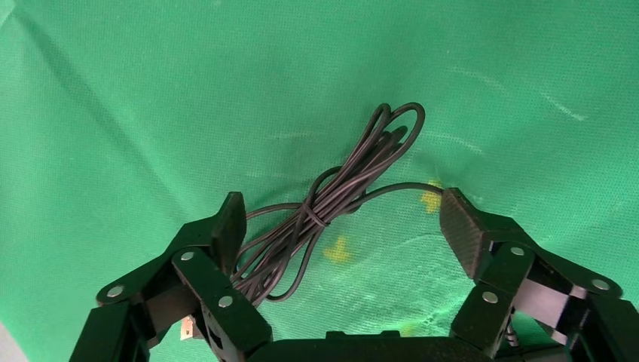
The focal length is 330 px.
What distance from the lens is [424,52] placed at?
145 mm

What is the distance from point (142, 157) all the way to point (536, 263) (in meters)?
0.18

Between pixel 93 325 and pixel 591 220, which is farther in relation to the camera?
pixel 591 220

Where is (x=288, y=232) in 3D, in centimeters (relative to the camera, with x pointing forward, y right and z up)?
(15.9, -1.6, -2.3)

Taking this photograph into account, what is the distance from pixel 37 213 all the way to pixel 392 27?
0.21 metres

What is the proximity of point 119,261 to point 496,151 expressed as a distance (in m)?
0.20

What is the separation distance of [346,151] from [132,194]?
0.12 m

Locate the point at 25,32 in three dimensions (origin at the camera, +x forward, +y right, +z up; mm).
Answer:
(171, -155, 79)

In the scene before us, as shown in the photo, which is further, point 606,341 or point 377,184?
point 377,184

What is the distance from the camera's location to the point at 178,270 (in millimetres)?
96

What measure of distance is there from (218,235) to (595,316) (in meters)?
0.11

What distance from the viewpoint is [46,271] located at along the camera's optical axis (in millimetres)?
189

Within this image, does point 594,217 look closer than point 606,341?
No

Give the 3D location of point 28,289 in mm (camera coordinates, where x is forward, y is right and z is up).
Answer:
(192, -173, -62)

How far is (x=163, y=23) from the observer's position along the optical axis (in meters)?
0.16

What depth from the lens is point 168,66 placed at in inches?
6.40

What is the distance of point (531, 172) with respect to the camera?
0.15 meters

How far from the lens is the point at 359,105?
0.15 m

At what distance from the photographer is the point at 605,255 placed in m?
0.15

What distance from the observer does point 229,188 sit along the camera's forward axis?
0.17 meters

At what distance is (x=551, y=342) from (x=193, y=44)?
0.732 feet
